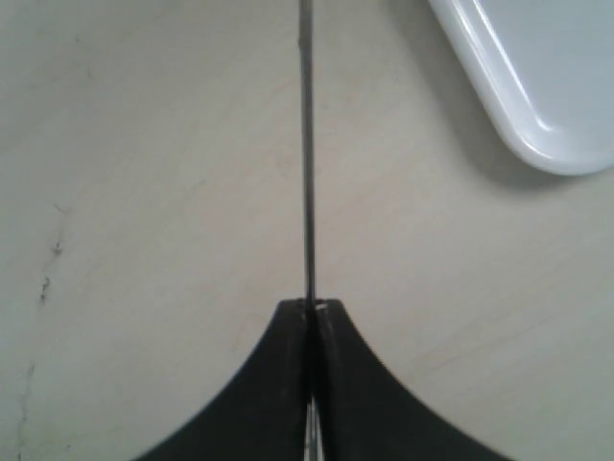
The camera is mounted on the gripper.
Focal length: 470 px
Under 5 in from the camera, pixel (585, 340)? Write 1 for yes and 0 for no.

0

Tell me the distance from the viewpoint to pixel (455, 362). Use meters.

Approximately 0.224 m.

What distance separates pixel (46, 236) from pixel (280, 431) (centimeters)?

It comes to 22.9 cm.

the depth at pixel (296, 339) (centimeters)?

About 9.4 cm.

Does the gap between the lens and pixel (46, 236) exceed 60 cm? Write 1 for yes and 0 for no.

0

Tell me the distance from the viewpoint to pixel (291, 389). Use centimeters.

Roughly 7.7 cm.

